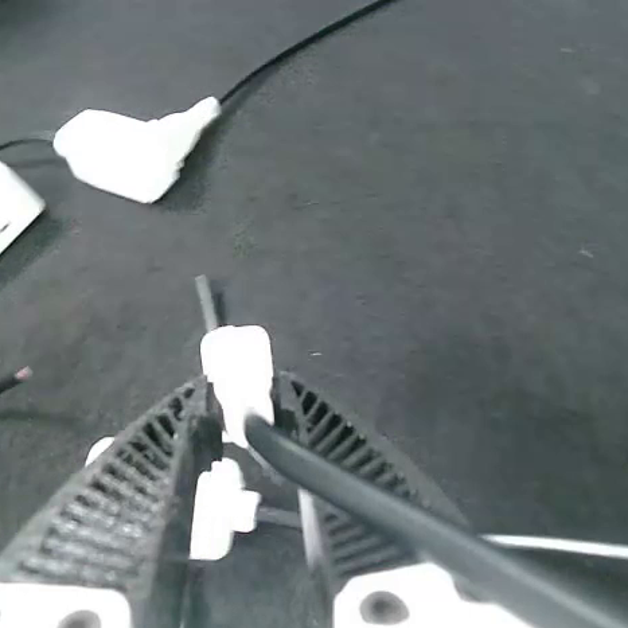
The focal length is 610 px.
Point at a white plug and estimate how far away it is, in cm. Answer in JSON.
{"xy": [131, 158], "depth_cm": 26.6}
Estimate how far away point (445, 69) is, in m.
0.29
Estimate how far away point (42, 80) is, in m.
0.34
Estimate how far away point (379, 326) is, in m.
0.23
